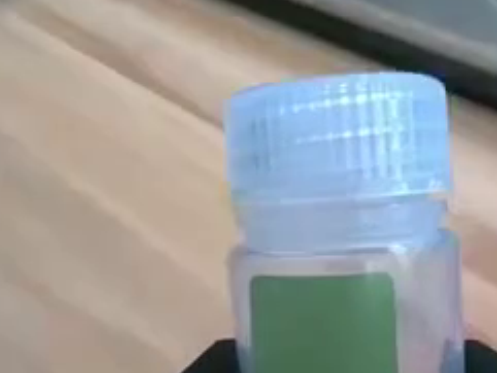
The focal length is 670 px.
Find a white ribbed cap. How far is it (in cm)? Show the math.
Pixel: (333, 134)
Edge pixels: (228, 143), (448, 131)
Size in the image = sqrt((448 - 228)^2 + (143 - 131)^2) = 220 px
Physical size ≈ 3.1 cm
Distance from the camera = focal length * physical size / size in the image = 670 * 3.1 / 220 = 9.4 cm
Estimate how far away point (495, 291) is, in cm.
33.8
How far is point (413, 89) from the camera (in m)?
0.09
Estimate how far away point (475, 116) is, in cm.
40.9
